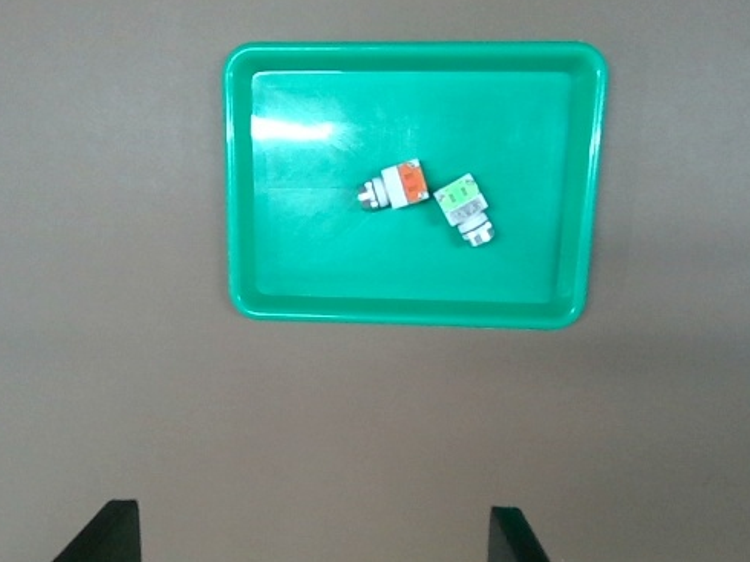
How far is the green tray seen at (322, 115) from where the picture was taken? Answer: 55.5 centimeters.
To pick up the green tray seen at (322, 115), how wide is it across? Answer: 33.7 centimeters.
